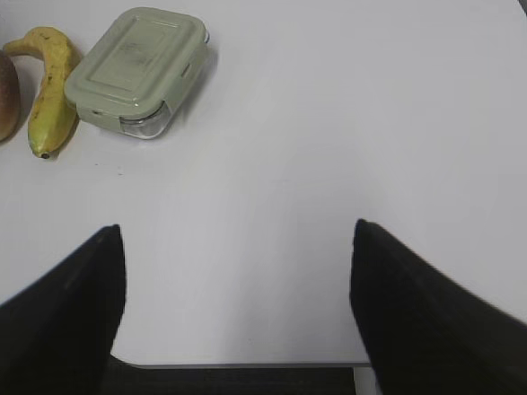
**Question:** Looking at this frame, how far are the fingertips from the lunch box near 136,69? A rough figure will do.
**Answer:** 325mm.

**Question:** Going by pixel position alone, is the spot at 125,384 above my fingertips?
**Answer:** No.

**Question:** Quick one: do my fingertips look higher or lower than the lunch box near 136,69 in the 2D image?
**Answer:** Lower.

